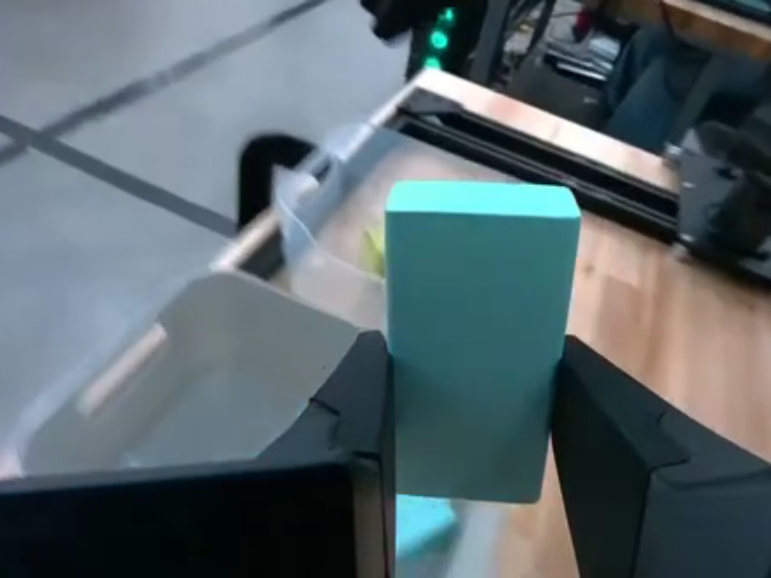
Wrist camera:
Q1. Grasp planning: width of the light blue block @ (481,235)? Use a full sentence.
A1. The real width of the light blue block @ (481,235) is roughly 2.9 cm.

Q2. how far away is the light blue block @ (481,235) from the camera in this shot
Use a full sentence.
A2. The light blue block @ (481,235) is at a depth of 8.7 cm.

